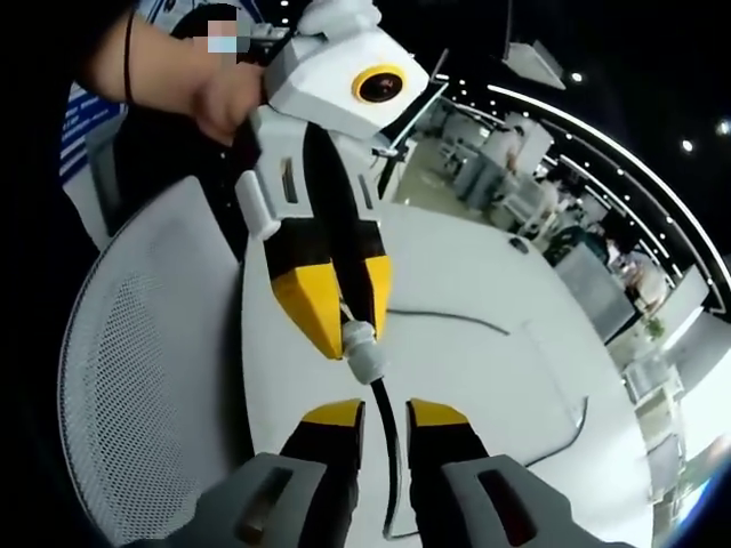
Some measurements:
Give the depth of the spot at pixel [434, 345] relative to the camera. 37.1 centimeters.
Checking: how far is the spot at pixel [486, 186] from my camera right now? 310.3 centimeters.
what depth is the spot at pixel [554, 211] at 258.5 centimeters.
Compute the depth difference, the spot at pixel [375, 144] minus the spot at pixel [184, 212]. 34.0 centimeters.
